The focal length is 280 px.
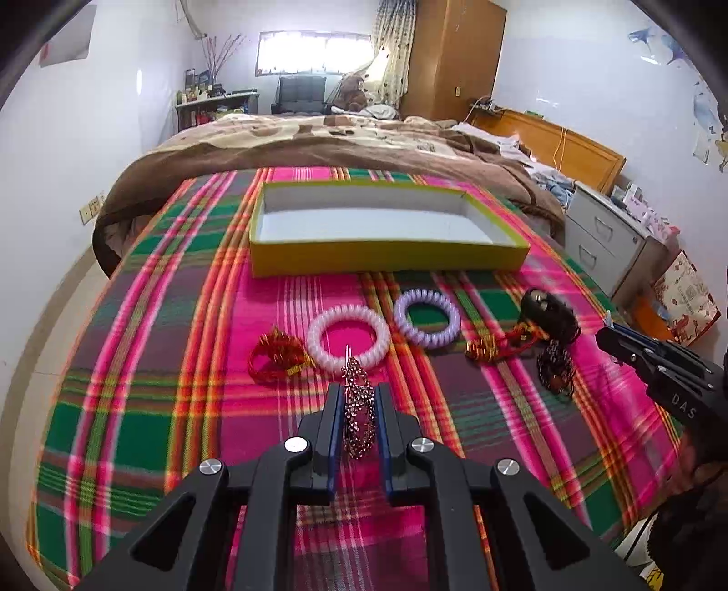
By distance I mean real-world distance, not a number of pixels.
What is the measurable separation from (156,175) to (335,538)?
2.867ft

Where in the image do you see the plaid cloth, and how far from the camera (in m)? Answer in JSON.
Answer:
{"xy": [159, 409], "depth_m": 0.124}

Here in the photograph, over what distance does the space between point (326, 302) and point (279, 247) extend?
5.4 centimetres

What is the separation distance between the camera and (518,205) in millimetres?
831

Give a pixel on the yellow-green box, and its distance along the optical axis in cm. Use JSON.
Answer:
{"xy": [387, 262], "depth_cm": 23.1}

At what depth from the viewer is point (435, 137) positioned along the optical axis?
3.756 feet

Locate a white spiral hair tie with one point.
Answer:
(319, 339)

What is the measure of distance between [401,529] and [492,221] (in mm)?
341

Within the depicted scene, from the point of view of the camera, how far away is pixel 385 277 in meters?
0.23

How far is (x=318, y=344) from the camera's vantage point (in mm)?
169

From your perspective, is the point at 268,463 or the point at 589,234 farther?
the point at 589,234

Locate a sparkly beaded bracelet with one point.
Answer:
[357, 412]

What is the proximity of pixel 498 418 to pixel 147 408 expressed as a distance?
21.2 centimetres

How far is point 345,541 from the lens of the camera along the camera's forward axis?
0.316ft

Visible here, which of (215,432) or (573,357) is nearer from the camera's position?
(215,432)

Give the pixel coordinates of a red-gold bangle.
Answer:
(278, 357)

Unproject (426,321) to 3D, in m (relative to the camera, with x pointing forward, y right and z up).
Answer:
(0.203, 0.048, -0.003)

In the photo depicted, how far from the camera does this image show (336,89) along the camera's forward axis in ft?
6.75

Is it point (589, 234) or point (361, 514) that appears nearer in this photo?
point (361, 514)

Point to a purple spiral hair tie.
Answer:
(405, 314)

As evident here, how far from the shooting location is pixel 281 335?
0.17 meters

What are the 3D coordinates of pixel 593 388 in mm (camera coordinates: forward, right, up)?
(172, 198, -60)

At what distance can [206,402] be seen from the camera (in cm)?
13.6
